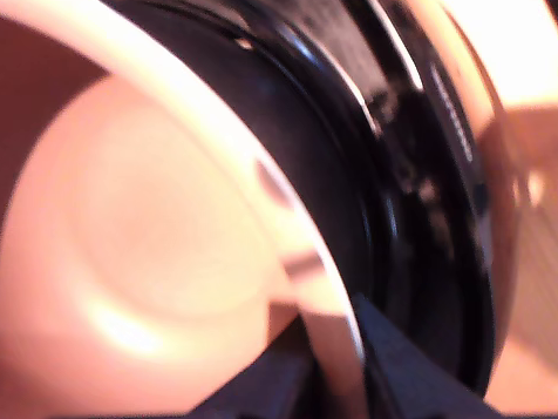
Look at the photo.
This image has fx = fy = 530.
Relative to the camera, the spot at [417, 367] sits at a depth of 9.2 centimeters.
The spot at [380, 370] and the spot at [460, 396] are 1.5 centimeters apart.
The spot at [460, 396] sits 8.3 centimeters from the camera.
The z-distance from the camera to the spot at [334, 311] is 9.6 centimeters.
The camera is separated from the spot at [380, 370] by 9.3 centimeters.
The spot at [435, 384] appears at a camera distance of 8.6 centimeters.
